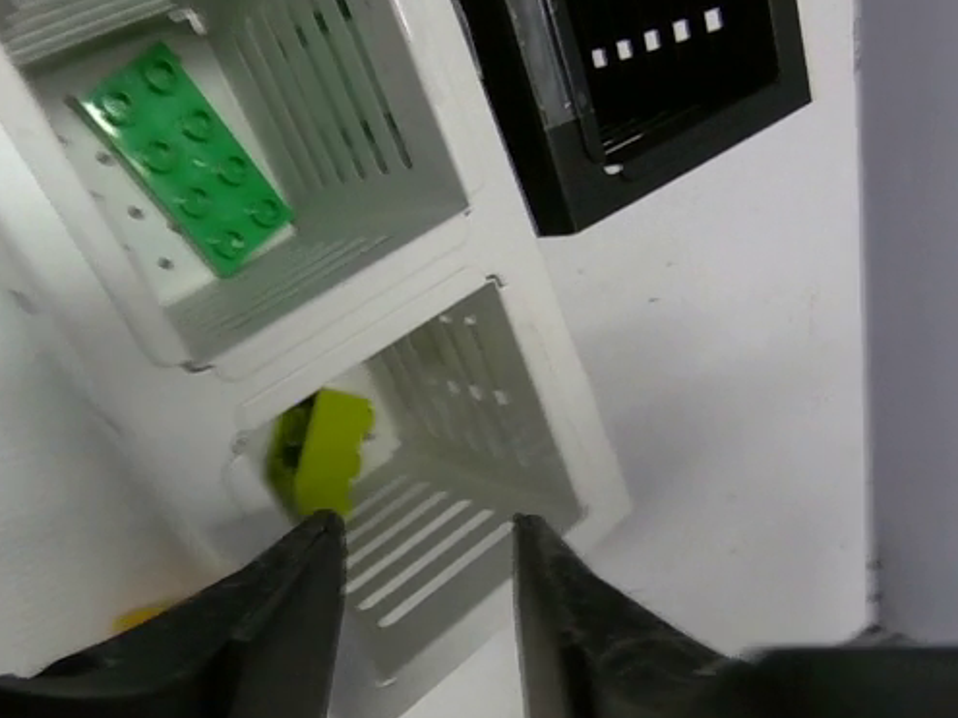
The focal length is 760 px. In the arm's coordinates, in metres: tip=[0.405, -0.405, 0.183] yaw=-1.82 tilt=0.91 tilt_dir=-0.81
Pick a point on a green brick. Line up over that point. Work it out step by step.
Green brick: pixel (148, 109)
Where the gripper would land: (197, 433)
Gap right in the image ≈ -0.021 m
Gap up in the image ≈ 0.103 m
Image right, in the arm's axes = (cos(yaw), sin(yaw)) = (cos(-1.82), sin(-1.82)) = (-0.247, -0.969)
Image up, in the arm's axes = (-sin(yaw), cos(yaw)) = (0.969, -0.247)
Move = gap right × image right + gap up × image up = -0.021 × (-0.247, -0.969) + 0.103 × (0.969, -0.247) = (0.105, -0.005) m
New position = tip + move = (0.405, -0.405) + (0.105, -0.005) = (0.510, -0.410) m
Length of the move = √(0.105² + (-0.005)²) = 0.105 m
Lined up to begin with (within 0.02 m)? 0.105 ≥ 0.02, so no
